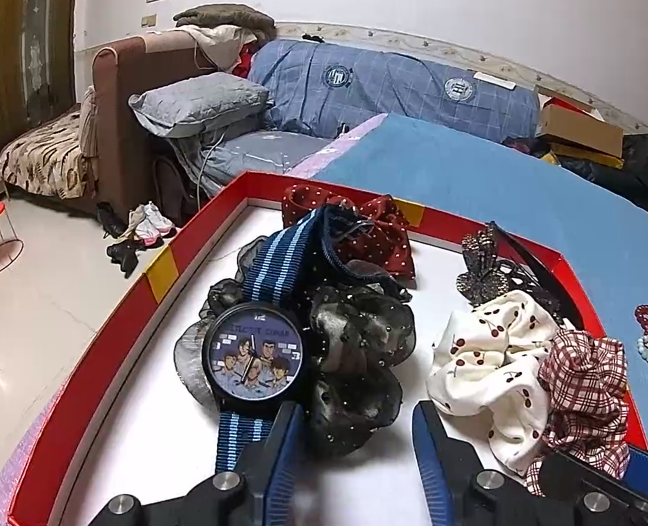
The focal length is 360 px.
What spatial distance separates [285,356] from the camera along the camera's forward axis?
129 mm

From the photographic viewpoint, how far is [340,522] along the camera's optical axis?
0.355 ft

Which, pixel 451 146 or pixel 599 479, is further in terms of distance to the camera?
pixel 451 146

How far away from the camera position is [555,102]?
123.2 cm

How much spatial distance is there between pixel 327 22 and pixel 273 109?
2.047ft

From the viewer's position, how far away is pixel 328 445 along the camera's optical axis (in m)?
0.122

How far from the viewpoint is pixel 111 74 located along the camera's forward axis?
1156 mm

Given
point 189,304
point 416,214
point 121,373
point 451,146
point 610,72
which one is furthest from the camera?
point 610,72

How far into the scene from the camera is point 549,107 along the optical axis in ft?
3.601

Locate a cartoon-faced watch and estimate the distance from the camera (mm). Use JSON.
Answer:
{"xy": [252, 360], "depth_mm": 127}

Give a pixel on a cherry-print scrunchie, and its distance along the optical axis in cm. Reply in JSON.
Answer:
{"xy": [486, 367], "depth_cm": 13.6}

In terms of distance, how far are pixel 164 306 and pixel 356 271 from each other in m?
0.101

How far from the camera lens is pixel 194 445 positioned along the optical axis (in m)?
0.126

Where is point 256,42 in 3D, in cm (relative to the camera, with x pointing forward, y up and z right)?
(171.6, 123.5, -39.7)

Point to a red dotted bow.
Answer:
(373, 230)

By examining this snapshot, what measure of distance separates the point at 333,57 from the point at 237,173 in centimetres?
79.6

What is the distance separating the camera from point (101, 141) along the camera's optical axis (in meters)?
1.363

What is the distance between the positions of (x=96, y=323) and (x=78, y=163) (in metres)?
0.873

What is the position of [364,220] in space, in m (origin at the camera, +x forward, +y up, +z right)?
(0.190, 0.023, 0.021)

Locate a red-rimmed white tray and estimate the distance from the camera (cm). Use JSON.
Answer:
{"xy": [150, 277], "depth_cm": 16.8}

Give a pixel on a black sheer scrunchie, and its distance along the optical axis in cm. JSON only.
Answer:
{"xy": [363, 360], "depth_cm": 12.8}

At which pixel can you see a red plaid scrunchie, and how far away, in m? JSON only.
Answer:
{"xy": [588, 389], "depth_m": 0.102}

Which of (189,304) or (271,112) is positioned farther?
(271,112)
